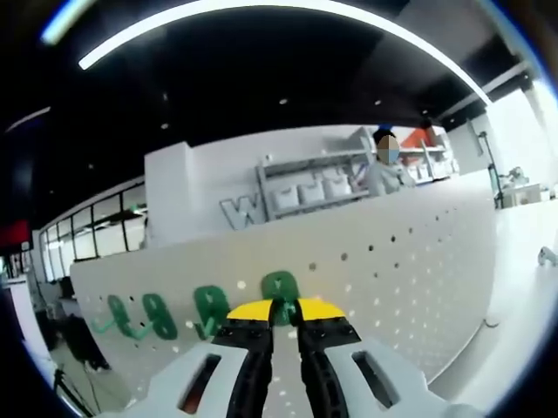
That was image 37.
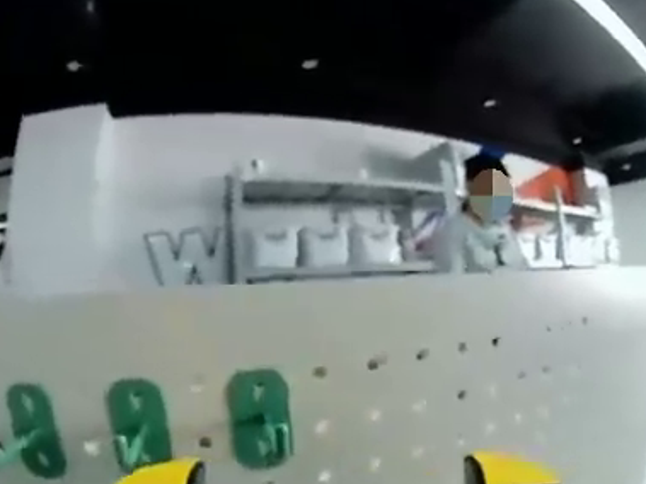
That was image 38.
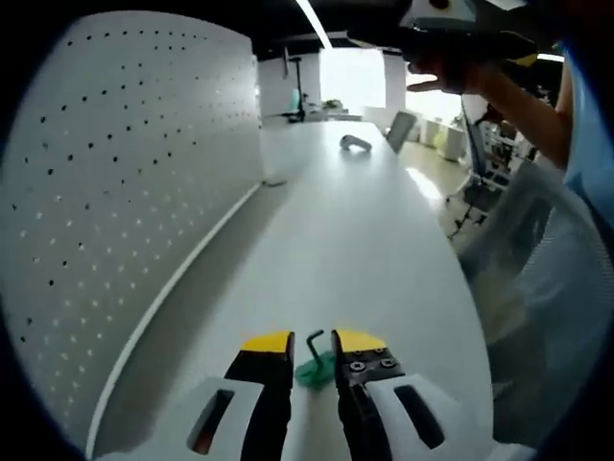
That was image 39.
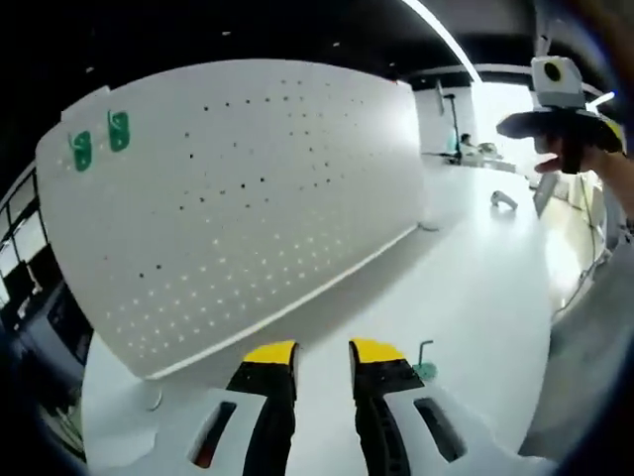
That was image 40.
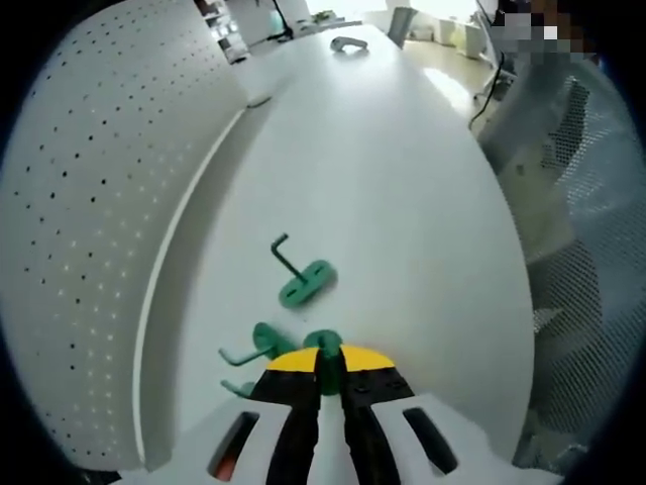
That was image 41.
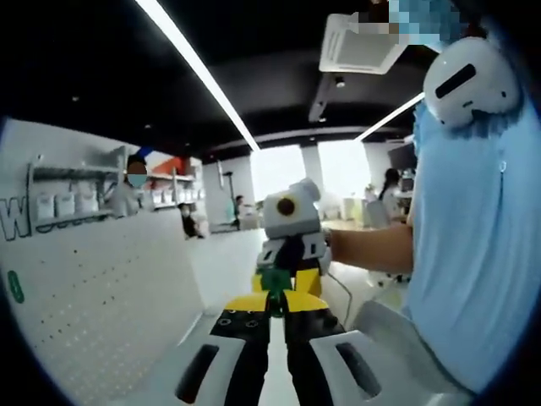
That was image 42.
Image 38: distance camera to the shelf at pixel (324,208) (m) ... 2.84
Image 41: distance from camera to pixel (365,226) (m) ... 0.16
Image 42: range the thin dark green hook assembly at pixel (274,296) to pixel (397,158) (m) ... 2.81
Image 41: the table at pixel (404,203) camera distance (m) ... 0.16
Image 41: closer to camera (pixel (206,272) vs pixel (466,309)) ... pixel (466,309)
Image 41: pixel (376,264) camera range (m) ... 0.15
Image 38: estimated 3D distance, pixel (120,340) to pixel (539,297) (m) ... 0.23
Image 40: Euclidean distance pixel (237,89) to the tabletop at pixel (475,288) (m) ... 0.45
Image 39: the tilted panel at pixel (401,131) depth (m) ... 0.81
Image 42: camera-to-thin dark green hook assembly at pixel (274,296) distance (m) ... 0.11
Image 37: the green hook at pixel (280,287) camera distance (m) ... 0.12
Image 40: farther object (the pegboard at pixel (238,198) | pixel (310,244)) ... pixel (310,244)
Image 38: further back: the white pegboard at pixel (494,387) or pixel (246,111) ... pixel (246,111)
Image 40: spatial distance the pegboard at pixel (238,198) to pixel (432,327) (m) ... 0.30
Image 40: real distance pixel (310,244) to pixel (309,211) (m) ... 0.05
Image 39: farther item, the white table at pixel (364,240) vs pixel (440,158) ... pixel (440,158)
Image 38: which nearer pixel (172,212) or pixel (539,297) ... pixel (539,297)
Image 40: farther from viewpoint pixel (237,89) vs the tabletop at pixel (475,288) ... tabletop at pixel (475,288)
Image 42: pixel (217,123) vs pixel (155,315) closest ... pixel (155,315)
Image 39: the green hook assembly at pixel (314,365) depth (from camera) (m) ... 0.15
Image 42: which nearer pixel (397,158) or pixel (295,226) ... pixel (295,226)
